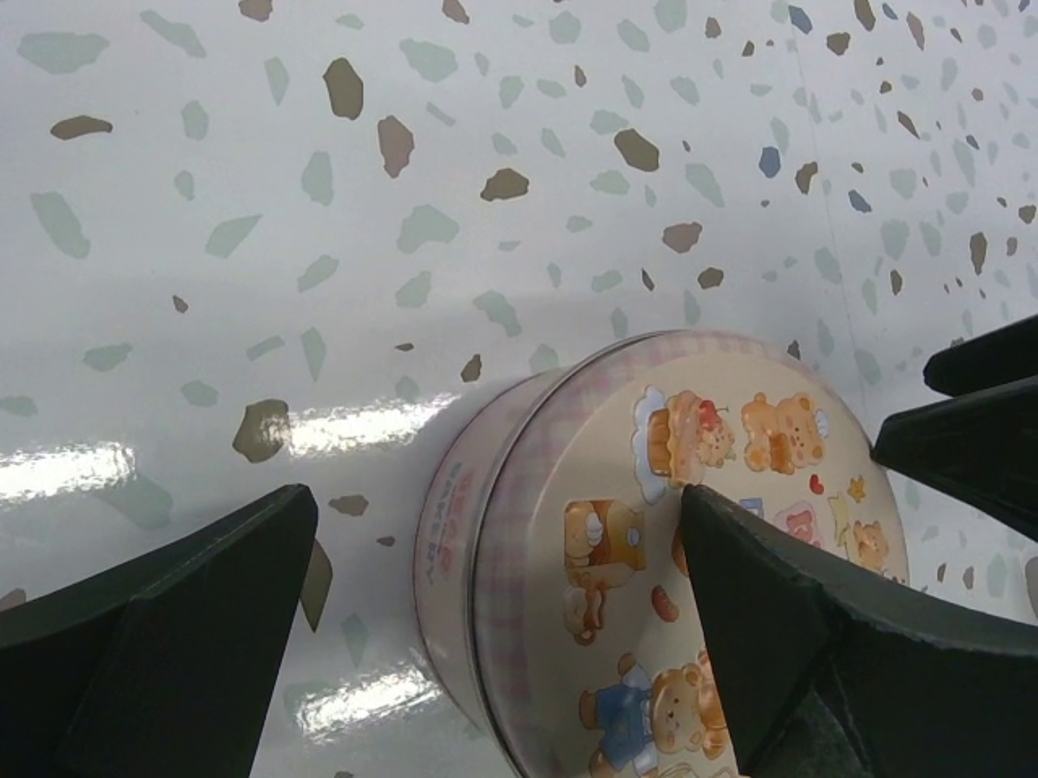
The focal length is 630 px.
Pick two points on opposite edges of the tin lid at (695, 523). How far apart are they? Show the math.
True span ≈ 12.4 cm
Edges: (504, 744), (820, 380)
Apparent span = √((820 - 504)² + (744 - 380)²) = 482 px
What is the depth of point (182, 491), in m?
0.17
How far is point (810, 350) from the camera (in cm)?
27.5
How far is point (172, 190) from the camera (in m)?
0.18
